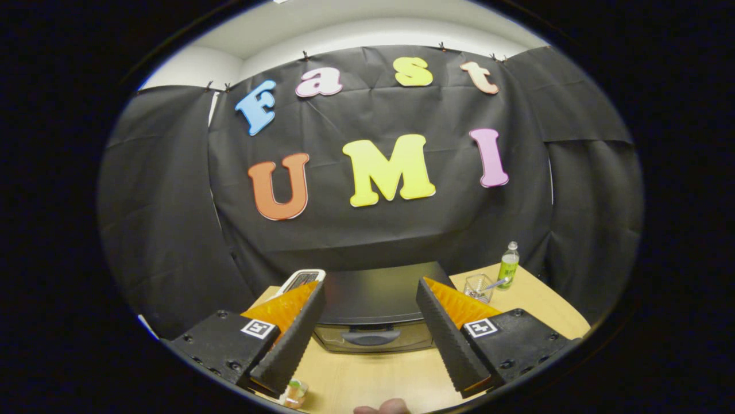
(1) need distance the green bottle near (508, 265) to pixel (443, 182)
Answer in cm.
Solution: The vector from the green bottle near (508, 265) to pixel (443, 182) has a length of 45.2 cm.
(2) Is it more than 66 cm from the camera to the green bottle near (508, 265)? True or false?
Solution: false
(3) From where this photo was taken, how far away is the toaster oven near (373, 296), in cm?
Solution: The z-distance from the camera to the toaster oven near (373, 296) is 36.1 cm.
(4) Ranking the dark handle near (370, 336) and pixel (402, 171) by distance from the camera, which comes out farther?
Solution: Depth comparison of the dark handle near (370, 336) and pixel (402, 171): the farther is pixel (402, 171).
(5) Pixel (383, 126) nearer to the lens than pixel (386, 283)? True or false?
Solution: false
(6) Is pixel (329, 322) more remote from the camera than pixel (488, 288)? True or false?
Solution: false
